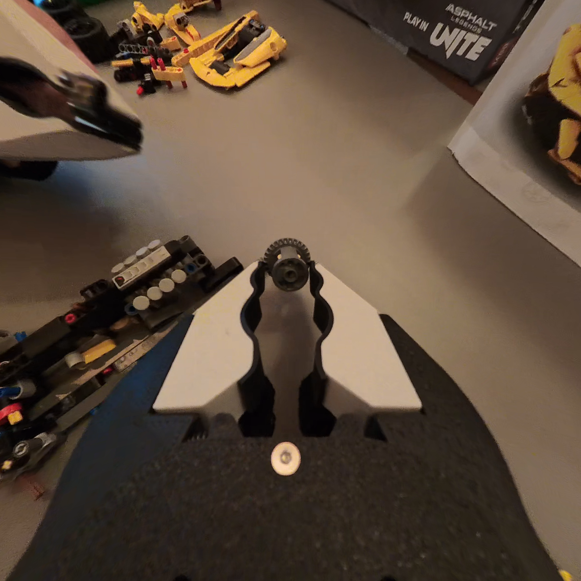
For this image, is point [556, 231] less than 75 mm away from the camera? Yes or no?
No
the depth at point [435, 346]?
159 mm
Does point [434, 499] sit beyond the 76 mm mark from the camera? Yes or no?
No
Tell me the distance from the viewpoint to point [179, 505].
43 mm
